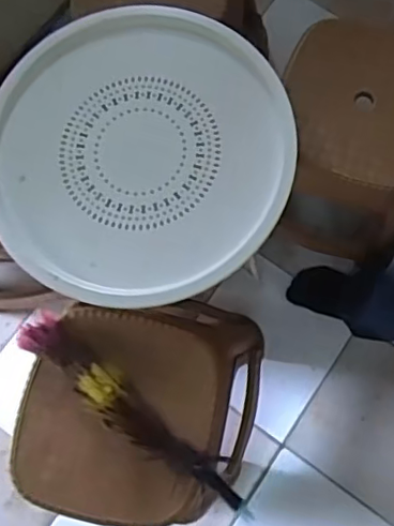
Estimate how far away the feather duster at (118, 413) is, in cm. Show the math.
Opposite edges: (25, 323), (248, 513)
Actual size ~ 38.5 cm
Apparent size = sqrt((248 - 25)**2 + (513 - 323)**2) = 293 px
Focal length ~ 620 px
Distance = focal length * actual size / apparent size = 620 * 38.5 / 293 = 81.5 cm
